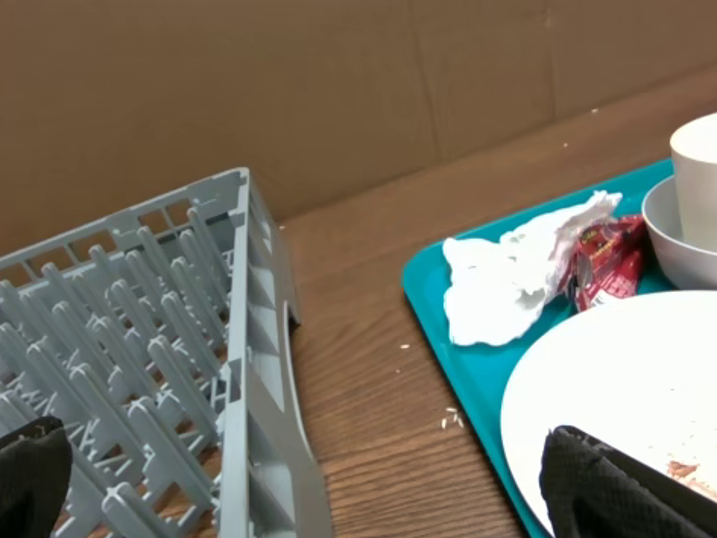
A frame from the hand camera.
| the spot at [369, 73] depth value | 0.557 m |
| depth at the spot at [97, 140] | 0.537 m |
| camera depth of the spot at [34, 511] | 0.078 m |
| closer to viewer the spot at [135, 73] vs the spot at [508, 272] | The spot at [508, 272] |
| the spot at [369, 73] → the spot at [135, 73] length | 0.256 m |
